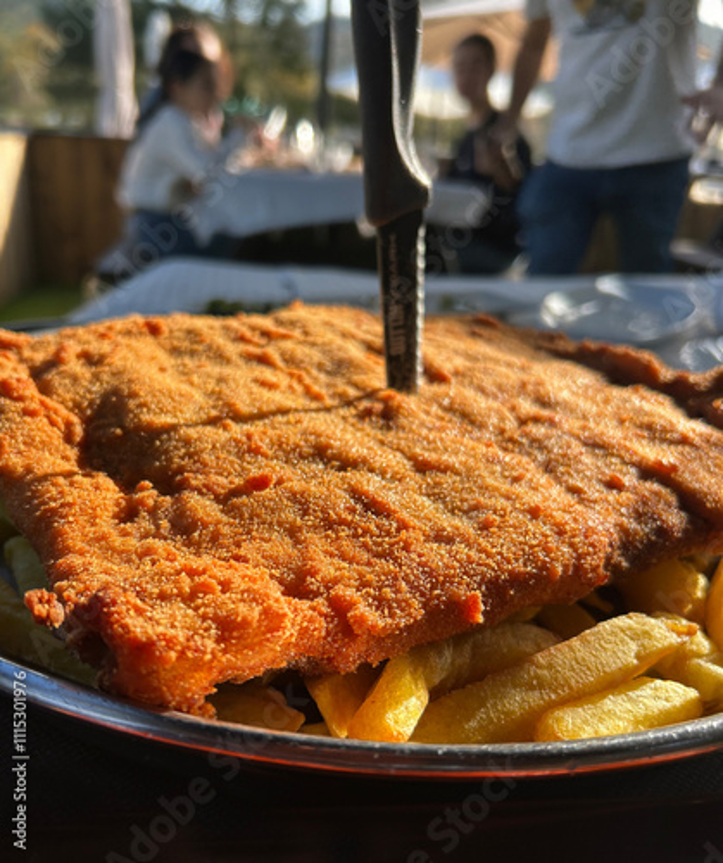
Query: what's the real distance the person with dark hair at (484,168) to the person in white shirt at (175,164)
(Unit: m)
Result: 1.18
